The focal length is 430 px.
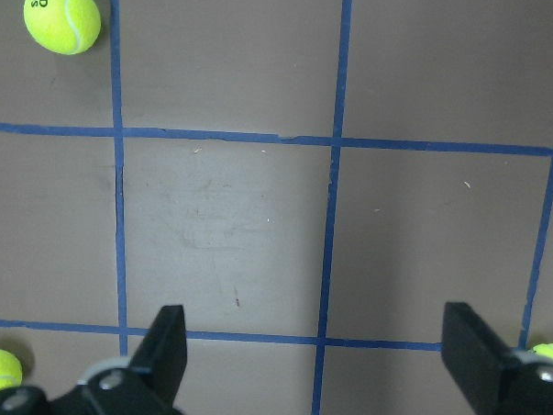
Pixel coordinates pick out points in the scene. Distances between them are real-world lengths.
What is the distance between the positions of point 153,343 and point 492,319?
1.607ft

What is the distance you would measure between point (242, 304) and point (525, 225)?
13.20 inches

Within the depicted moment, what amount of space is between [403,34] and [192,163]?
0.263 m

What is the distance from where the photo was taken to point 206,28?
448 millimetres

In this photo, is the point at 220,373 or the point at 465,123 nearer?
the point at 465,123

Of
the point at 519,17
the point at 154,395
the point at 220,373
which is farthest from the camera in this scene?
the point at 220,373

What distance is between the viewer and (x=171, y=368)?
0.127 metres

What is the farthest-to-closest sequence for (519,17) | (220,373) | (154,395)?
(220,373) → (519,17) → (154,395)

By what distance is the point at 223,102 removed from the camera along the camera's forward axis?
46.3 centimetres

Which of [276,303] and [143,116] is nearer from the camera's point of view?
[143,116]

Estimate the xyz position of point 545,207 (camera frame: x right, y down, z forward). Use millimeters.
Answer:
(300, -1, 473)

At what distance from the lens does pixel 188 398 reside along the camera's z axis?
1.762ft

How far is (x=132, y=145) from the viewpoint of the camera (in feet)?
1.559

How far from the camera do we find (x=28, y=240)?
50.2cm

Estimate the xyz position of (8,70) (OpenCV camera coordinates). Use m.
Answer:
(-0.287, -0.147, 0.463)

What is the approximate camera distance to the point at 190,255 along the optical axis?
1.637 feet

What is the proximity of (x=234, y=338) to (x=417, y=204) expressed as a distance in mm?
267

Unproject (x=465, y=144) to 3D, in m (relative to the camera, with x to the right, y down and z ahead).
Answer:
(0.205, -0.068, 0.463)

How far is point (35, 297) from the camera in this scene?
1.693 feet

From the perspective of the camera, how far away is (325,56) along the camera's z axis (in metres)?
0.449

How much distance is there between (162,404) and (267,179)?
0.399 m

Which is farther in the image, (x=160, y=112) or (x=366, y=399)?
(x=366, y=399)

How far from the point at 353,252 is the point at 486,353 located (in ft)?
1.254
